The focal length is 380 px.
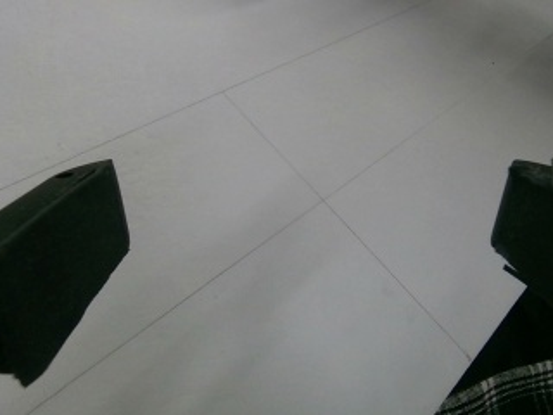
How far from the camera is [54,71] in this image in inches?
8.38

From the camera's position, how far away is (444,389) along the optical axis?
16.9cm

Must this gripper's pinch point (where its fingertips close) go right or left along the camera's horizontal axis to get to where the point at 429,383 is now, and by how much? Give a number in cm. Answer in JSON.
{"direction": "right", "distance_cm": 6.3}

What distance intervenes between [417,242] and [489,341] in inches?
2.35

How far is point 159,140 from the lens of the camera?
205 millimetres

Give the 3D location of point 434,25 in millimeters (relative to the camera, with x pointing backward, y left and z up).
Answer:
(-314, -134, 155)

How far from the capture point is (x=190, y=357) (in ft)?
0.51

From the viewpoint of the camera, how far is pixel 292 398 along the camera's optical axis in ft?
0.51

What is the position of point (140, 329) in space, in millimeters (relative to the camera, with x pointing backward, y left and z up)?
(-157, 57, -51)

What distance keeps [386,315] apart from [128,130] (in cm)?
16.5

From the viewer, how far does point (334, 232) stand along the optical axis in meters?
0.20

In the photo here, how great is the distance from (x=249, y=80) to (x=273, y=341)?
160 millimetres

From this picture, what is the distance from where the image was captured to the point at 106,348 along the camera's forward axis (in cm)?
15.1

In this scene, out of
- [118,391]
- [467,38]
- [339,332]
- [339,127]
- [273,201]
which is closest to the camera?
[118,391]

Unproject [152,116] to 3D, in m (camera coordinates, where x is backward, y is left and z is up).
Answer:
(-0.211, 0.069, 0.051)

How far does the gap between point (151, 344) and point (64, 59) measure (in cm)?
17.1

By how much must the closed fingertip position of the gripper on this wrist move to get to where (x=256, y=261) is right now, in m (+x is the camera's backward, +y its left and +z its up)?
(-0.074, 0.016, -0.031)

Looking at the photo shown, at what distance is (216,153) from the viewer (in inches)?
8.19

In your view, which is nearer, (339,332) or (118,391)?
(118,391)

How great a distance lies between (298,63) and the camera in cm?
25.8

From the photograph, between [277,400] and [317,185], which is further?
[317,185]

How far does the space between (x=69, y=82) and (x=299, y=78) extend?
138mm

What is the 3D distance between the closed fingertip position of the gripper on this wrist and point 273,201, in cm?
9.3

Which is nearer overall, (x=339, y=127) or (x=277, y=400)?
(x=277, y=400)

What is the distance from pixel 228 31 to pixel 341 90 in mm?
88

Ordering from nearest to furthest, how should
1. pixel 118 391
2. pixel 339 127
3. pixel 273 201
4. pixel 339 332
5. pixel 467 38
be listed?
pixel 118 391 → pixel 339 332 → pixel 273 201 → pixel 339 127 → pixel 467 38

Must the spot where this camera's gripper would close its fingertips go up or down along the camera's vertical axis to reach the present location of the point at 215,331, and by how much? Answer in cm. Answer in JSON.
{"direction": "down", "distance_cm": 5.8}
